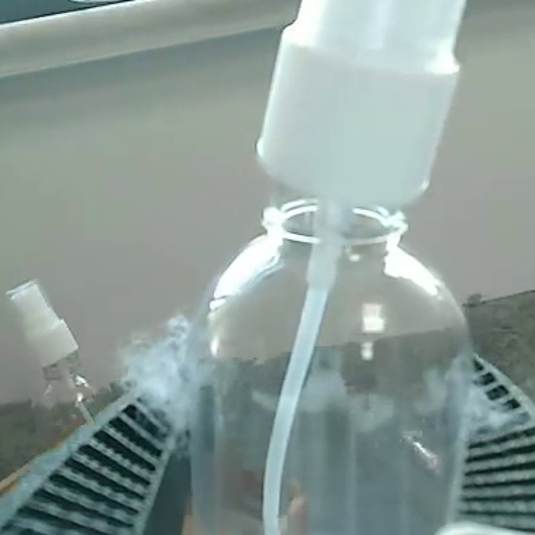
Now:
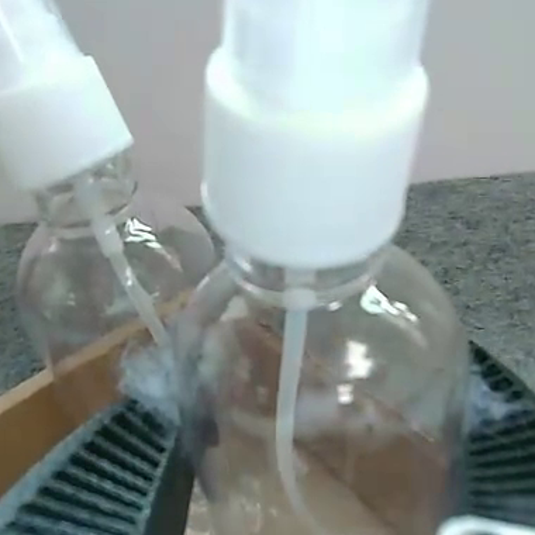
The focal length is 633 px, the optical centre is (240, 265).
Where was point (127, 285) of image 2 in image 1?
[78, 403]
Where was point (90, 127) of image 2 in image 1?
[65, 345]
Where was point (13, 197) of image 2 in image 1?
out of view
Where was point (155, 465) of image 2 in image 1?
on the gripper
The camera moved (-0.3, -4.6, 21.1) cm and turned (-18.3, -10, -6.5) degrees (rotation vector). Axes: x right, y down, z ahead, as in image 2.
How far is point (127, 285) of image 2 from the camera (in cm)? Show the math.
Same point in image 1: (78, 403)
Lens distortion: small
Corrected for the turn = (78, 403) rotated by (18.3, 10, 6.5) degrees = (191, 185)
Parallax in y = 185 − 285 = -100 px
Pixels from centre = 185 − 265 = -80 px
Depth = (focal length × move down − pixels from centre × move ahead) / parallax = (633 × (-4.6) − (-80) × 21.1) / (-100) = (-2911.8 − (-1688)) / (-100) = -1223.8 / (-100) = 12.2 cm
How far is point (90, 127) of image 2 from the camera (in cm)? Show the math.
Same point in image 1: (65, 345)
Lens distortion: small
Corrected for the turn = (65, 345) rotated by (18.3, 10, 6.5) degrees = (182, 128)
Parallax in x = 182 − 90 = 92 px
Pixels from centre = 182 − 240 = -58 px
Depth = (focal length × move right − pixels from centre × move ahead) / parallax = (633 × (-0.3) − (-58) × 21.1) / 92 = (-189.9 − (-1223.8)) / 92 = 1033.9 / 92 = 11.2 cm
